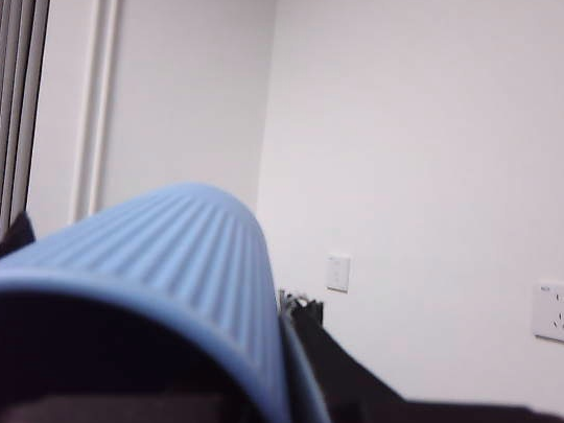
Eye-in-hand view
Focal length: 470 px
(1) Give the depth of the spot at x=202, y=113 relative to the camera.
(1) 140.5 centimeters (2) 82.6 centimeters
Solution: (1)
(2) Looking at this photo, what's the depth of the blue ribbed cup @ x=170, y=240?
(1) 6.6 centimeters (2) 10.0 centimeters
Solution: (2)
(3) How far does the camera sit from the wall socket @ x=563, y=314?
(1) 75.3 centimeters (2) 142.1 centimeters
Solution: (1)
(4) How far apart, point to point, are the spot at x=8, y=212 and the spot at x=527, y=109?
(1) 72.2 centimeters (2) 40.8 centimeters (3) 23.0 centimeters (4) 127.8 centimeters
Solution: (4)
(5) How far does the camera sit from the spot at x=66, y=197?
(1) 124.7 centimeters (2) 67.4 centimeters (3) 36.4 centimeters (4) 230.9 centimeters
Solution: (1)
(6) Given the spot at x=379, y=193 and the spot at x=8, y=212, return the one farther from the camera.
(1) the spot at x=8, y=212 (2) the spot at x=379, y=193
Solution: (1)
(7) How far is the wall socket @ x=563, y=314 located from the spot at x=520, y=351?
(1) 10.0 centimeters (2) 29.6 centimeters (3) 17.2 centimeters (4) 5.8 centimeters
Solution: (1)
